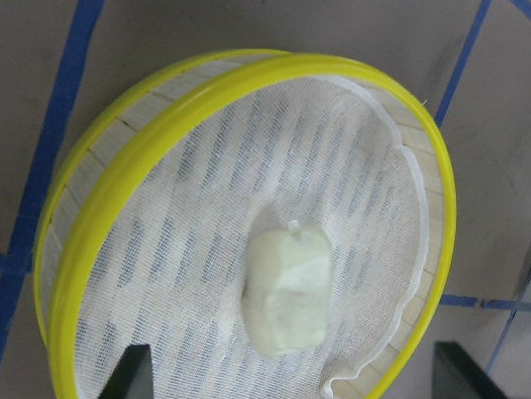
Query: Say whether the bun is less than 4.6 centimeters from the pincer tips. Return a boolean.
Result: false
